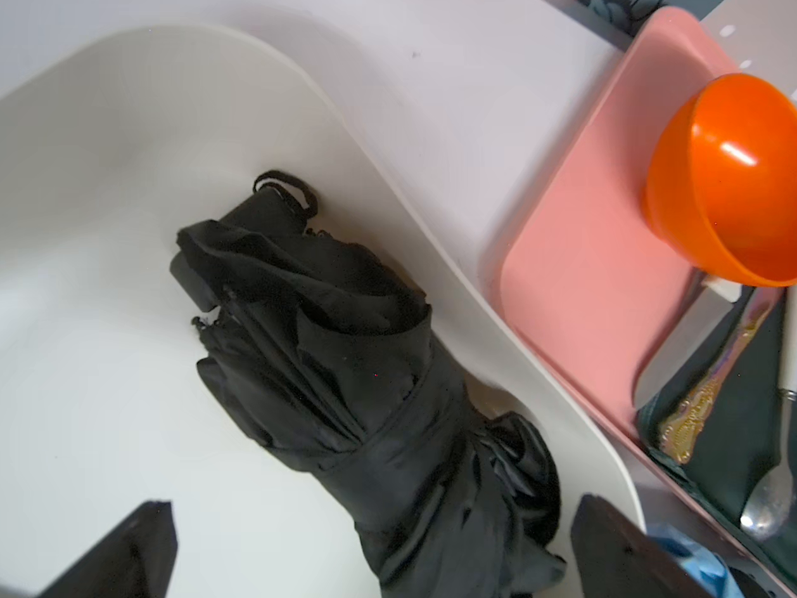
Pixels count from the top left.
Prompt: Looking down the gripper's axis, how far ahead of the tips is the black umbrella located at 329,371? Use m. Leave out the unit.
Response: 0.051

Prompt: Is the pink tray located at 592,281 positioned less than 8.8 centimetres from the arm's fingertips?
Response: No

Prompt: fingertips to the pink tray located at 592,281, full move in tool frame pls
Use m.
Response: right 0.131; down 0.032; forward 0.166

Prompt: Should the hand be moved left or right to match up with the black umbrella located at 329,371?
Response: left

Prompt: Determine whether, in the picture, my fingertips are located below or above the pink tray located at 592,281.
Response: Below

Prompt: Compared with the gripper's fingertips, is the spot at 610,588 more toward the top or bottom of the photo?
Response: Bottom

